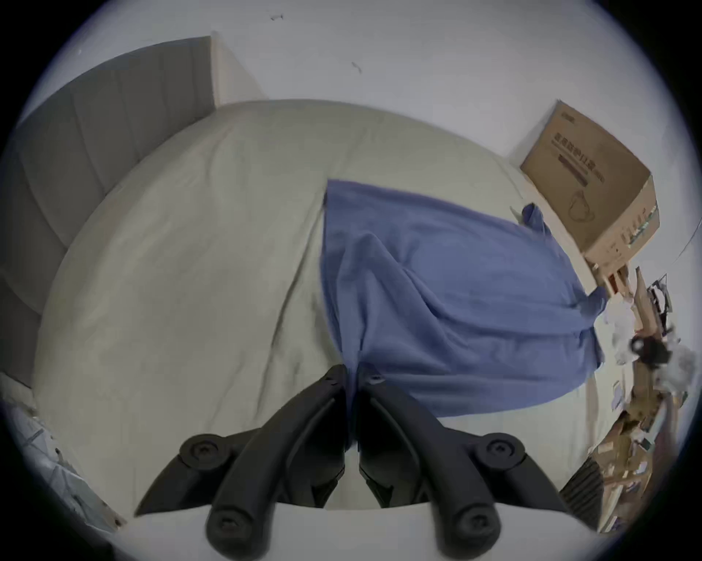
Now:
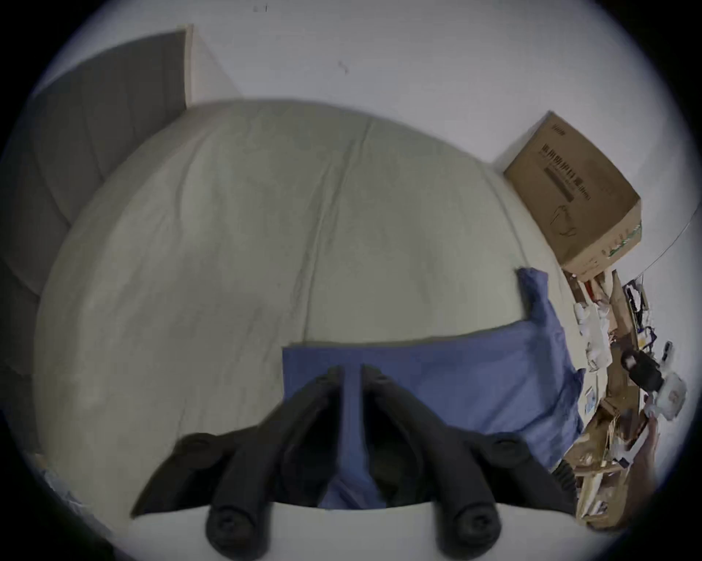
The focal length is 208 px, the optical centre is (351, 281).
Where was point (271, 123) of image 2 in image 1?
[294, 120]
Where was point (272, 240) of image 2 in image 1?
[290, 190]
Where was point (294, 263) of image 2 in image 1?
[307, 204]
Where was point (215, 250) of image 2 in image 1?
[243, 196]
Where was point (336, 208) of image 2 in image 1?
[346, 172]
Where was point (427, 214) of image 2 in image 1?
[431, 181]
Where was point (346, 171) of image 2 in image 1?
[357, 150]
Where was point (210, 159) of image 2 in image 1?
[242, 144]
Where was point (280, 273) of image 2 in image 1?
[294, 210]
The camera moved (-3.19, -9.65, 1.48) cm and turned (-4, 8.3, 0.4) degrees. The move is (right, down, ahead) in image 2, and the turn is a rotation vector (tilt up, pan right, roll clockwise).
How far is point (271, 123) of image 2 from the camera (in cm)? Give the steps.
Same point in image 1: (294, 120)
Lens distortion: too large to triangulate
Depth ≈ 35.6 cm
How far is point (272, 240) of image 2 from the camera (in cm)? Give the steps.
Same point in image 1: (290, 190)
Lens distortion: too large to triangulate
Depth ≈ 22.5 cm
